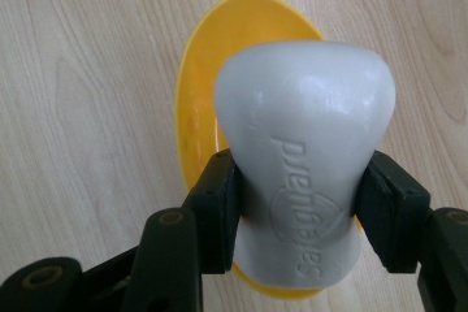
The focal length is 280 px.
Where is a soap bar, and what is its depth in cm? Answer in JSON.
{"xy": [304, 95], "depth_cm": 7.3}
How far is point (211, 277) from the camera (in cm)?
17.5
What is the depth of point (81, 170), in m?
0.165
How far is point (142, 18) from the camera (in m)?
0.161
